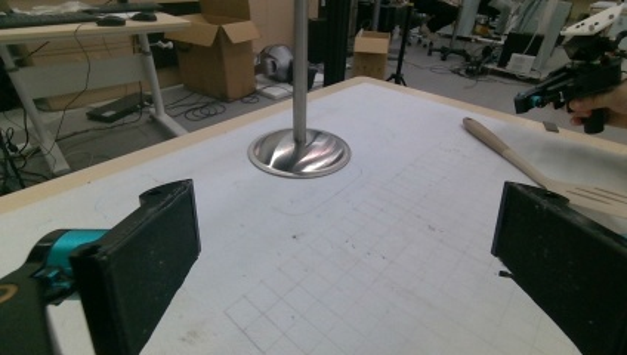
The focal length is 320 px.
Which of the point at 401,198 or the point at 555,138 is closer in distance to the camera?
the point at 401,198

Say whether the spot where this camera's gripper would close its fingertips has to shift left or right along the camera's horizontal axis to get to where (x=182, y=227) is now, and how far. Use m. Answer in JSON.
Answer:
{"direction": "left", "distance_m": 0.043}

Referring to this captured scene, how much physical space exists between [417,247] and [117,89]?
7.614ft

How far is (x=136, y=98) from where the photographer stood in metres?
2.073

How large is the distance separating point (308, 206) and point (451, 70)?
135.25 inches

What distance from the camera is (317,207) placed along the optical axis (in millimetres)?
368

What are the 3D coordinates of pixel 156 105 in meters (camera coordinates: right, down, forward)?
(-0.922, -0.420, 1.867)

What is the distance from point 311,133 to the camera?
0.495 m

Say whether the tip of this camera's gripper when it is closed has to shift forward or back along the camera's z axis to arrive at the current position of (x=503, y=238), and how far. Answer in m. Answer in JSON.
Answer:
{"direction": "back", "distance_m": 0.023}

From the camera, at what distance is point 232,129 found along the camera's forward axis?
0.530 meters

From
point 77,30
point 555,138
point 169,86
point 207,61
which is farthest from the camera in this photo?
point 169,86

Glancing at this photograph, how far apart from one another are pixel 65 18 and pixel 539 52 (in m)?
3.586

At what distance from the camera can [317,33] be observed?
2.747m

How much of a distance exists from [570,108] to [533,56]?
317.9 cm

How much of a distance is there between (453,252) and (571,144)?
0.396 metres

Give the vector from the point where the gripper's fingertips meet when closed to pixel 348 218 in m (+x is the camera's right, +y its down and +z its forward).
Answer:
(0.028, 0.037, 0.240)

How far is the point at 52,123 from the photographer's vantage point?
182.6 centimetres

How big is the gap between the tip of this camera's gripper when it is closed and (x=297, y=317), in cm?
17.4

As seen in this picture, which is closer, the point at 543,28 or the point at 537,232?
the point at 537,232

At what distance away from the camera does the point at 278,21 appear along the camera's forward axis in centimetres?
278.9

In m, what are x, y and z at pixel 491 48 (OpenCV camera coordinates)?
(1.911, -1.391, 3.423)

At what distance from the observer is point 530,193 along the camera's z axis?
0.267 feet

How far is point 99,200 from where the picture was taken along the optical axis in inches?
14.28

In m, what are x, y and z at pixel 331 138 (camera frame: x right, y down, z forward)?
(0.028, -0.060, 0.495)

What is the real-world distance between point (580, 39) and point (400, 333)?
473mm

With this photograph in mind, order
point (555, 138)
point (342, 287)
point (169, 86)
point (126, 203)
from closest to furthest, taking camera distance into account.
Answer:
1. point (342, 287)
2. point (126, 203)
3. point (555, 138)
4. point (169, 86)

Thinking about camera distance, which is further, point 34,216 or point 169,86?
point 169,86
